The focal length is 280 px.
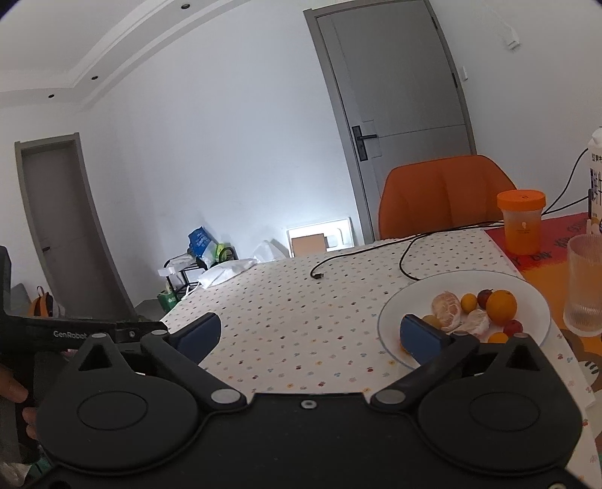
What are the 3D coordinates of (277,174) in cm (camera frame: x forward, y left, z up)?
(194.0, 22.4, 52.4)

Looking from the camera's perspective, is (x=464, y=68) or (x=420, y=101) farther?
(x=420, y=101)

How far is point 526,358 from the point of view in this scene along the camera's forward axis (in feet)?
0.210

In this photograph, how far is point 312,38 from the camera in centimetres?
152.3

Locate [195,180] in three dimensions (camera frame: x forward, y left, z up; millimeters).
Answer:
(2089, 914, 550)

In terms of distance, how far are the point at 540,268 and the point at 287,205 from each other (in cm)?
176.4

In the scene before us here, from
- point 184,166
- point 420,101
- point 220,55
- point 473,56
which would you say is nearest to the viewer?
point 473,56

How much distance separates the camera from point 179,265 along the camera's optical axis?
6.817 feet

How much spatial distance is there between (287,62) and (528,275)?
1926 mm

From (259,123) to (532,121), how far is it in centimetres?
169.0

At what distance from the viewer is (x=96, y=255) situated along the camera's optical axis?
221.2 cm

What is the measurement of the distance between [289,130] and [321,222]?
0.690 meters

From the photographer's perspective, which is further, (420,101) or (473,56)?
(420,101)

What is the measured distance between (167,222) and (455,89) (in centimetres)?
250.7

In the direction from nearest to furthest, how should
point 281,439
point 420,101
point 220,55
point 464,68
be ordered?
point 281,439 → point 464,68 → point 420,101 → point 220,55

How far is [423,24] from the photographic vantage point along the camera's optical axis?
4.354 ft

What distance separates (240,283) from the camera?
66.7cm

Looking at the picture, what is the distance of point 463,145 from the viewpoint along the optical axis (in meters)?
1.569

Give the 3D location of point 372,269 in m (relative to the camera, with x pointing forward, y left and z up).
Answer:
(0.551, -0.126, -0.041)

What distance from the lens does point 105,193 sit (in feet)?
7.677

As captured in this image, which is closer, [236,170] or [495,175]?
[495,175]

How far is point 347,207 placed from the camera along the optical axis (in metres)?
1.907

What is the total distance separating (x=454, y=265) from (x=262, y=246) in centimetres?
157.6
